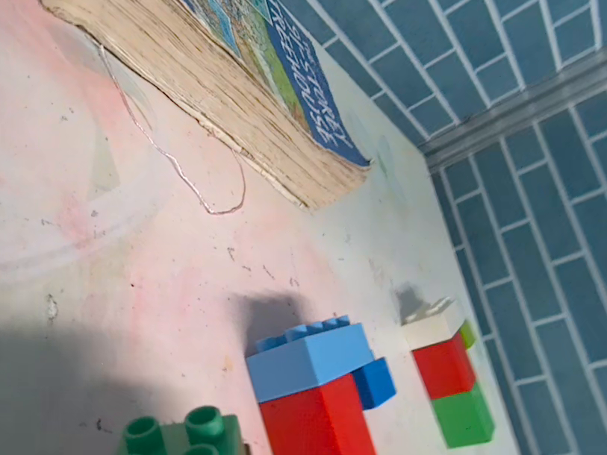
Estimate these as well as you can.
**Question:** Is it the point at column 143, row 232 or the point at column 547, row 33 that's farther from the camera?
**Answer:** point at column 547, row 33

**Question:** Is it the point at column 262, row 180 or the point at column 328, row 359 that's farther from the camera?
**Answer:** point at column 262, row 180

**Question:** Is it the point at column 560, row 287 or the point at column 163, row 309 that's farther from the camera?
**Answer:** point at column 560, row 287

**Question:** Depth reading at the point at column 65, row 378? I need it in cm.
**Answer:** 13.4

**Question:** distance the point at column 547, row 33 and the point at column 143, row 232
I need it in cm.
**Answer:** 62.0

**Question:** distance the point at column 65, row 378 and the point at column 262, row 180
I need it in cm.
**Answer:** 17.7

